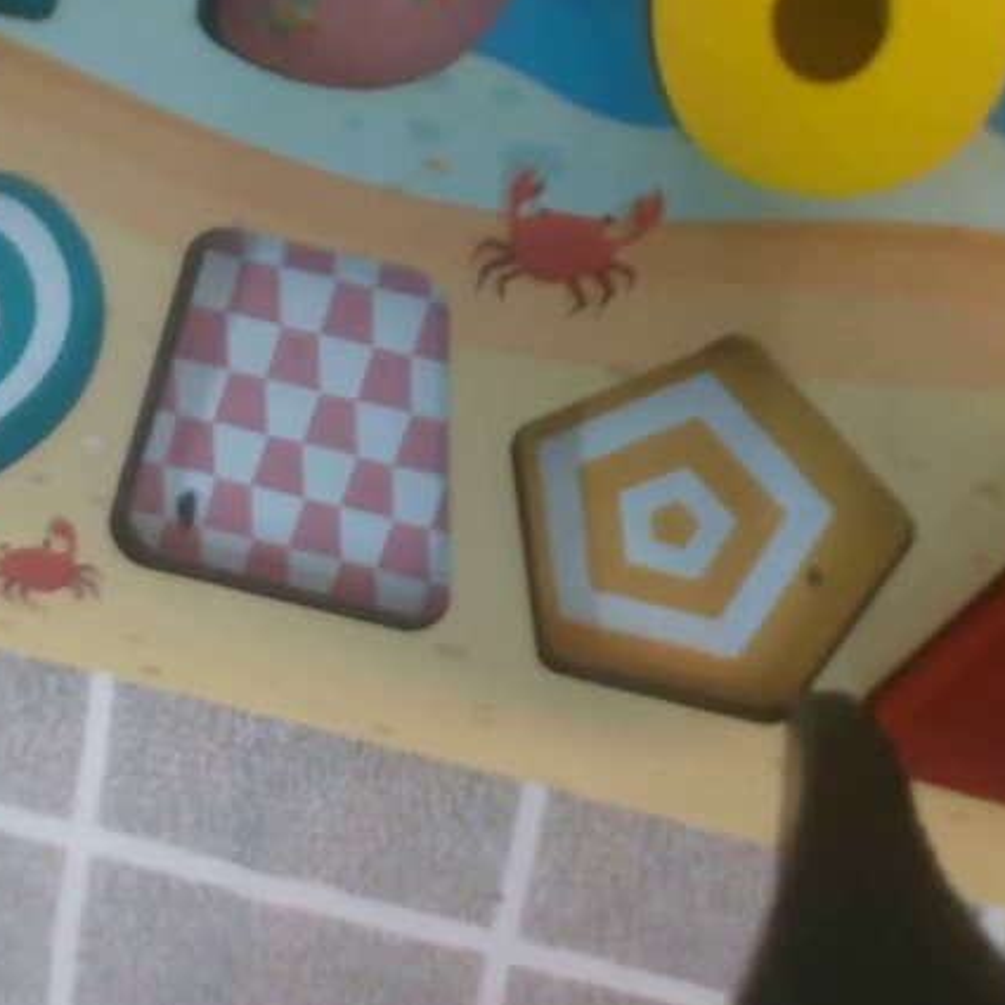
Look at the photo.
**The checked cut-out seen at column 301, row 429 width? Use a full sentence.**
The checked cut-out seen at column 301, row 429 is roughly 3 centimeters across.

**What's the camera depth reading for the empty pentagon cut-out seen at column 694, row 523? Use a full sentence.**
In camera coordinates, the empty pentagon cut-out seen at column 694, row 523 has a depth of 13 centimeters.

